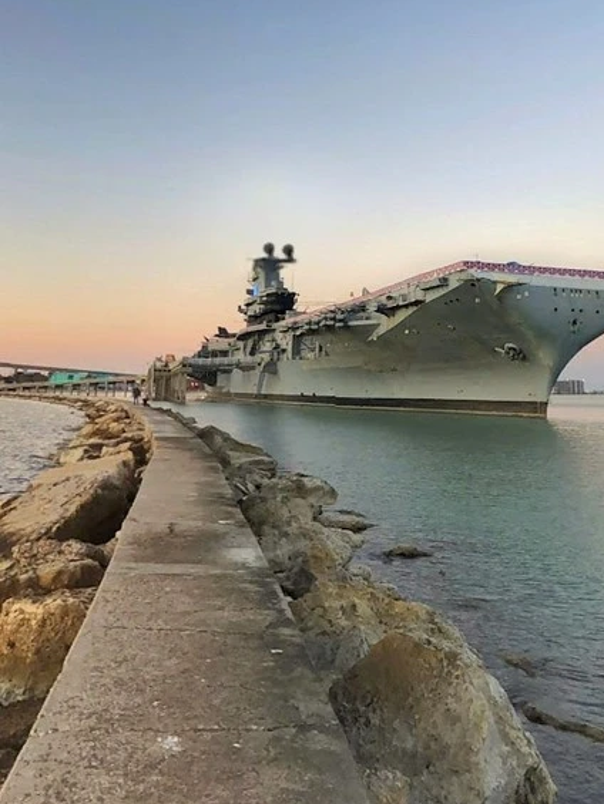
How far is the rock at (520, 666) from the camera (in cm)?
678.5
